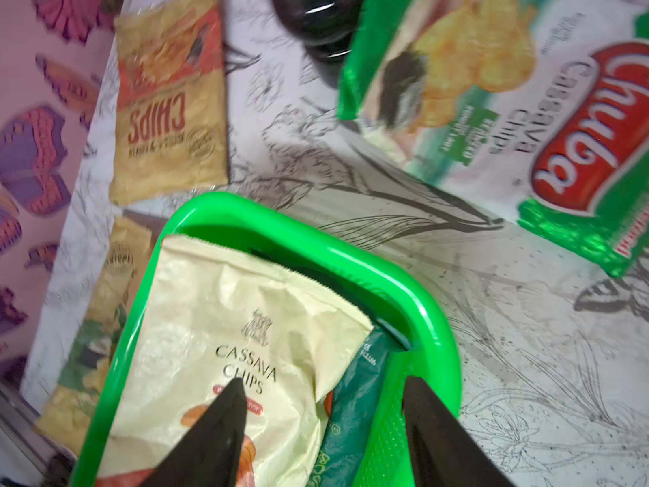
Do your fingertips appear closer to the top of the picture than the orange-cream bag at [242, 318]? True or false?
false
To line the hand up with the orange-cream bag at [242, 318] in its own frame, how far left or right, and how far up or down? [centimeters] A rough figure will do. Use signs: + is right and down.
(-8, 9)
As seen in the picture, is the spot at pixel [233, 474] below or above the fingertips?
below
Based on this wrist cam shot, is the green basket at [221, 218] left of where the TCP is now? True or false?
true
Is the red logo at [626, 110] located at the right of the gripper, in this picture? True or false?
true
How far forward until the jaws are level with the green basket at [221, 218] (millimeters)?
166
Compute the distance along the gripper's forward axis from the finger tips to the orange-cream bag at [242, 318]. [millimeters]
131
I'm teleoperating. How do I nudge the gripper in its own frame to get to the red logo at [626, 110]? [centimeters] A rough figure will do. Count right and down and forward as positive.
(22, -8, 16)
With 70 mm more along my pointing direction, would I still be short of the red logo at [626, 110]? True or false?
true
